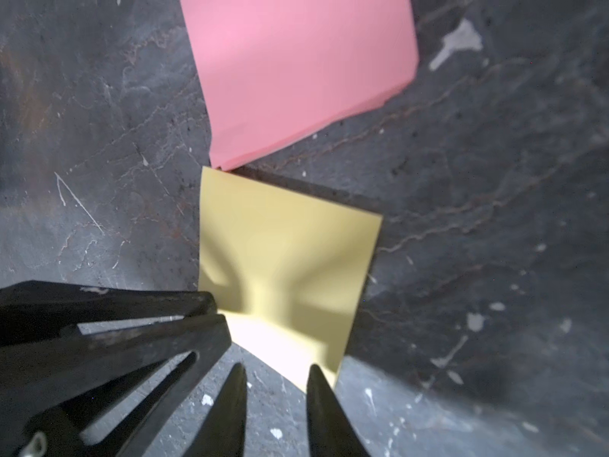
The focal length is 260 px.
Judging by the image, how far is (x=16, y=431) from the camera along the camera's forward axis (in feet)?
0.19

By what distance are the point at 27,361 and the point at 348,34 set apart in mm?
122

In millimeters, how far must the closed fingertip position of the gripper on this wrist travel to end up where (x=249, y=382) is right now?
55

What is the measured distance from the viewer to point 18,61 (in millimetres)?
166

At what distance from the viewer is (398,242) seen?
88 millimetres

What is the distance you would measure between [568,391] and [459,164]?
0.07 metres

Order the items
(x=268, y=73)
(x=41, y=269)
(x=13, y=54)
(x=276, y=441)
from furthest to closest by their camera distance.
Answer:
(x=41, y=269)
(x=13, y=54)
(x=276, y=441)
(x=268, y=73)

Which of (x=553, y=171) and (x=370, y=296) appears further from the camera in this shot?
(x=370, y=296)

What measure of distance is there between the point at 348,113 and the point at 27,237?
0.35 meters

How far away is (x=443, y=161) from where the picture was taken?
0.08 metres

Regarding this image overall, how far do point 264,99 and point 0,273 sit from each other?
1.635 ft

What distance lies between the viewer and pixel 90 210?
6.69 inches

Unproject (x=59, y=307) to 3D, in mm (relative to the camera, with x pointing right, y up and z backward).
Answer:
(-91, -28, -86)

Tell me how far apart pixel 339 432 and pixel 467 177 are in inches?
2.80

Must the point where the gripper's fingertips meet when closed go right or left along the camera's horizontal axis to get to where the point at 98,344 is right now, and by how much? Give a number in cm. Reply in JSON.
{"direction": "left", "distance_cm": 5.4}

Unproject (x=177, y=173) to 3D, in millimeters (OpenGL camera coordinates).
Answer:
(-64, 26, -124)

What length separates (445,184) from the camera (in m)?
0.08

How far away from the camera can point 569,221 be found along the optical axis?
0.230 feet

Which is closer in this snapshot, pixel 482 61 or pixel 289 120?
pixel 482 61

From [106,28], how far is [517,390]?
219 millimetres

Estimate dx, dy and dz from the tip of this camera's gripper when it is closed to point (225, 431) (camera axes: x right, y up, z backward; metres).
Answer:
(-0.011, 0.004, 0.032)

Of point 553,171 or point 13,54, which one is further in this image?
point 13,54

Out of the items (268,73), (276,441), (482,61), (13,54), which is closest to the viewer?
(482,61)

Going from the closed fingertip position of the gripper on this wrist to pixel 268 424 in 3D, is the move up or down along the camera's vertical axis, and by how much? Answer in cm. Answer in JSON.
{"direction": "down", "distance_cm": 4.9}

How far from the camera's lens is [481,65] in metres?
0.07

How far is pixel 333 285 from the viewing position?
0.329 ft

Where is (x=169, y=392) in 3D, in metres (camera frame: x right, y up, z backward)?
(-0.051, -0.057, -0.090)
